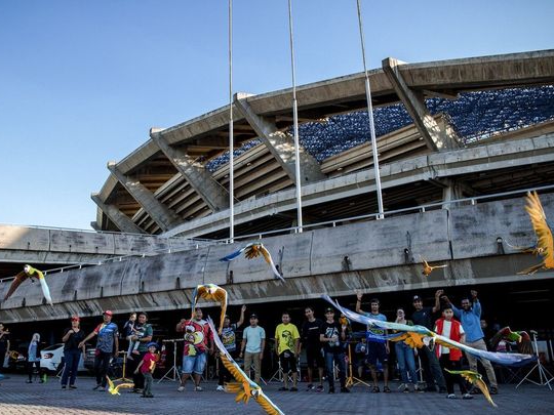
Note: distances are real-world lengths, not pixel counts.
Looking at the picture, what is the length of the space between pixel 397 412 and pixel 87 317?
1781cm

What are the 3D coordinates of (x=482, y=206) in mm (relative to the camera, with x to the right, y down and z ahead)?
(5270, -27, 14499)

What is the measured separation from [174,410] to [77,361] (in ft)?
17.2

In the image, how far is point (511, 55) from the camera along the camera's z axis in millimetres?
28657

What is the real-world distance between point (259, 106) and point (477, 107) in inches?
573

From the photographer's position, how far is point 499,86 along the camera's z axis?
31.3 meters

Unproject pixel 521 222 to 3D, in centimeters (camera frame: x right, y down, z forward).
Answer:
(600, 38, 1393)

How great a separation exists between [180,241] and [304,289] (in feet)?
64.2

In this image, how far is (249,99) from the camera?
37.2 m

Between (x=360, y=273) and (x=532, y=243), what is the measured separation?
4.36 meters

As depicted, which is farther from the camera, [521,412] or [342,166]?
[342,166]

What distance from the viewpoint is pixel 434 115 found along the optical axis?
3692 cm

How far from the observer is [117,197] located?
59870 millimetres

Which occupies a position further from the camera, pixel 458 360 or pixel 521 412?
pixel 458 360

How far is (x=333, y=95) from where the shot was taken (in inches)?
1351

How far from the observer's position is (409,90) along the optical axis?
3195cm

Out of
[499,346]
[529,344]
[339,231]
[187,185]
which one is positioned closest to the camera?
[529,344]

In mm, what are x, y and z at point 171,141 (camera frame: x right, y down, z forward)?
(-8426, -5259, 43582)

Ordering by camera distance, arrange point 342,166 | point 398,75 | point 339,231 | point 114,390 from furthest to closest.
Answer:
point 342,166, point 398,75, point 339,231, point 114,390

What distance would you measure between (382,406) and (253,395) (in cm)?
405

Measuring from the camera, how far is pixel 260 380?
11891mm

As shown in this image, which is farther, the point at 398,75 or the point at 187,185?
the point at 187,185

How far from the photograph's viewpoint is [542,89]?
3573 centimetres
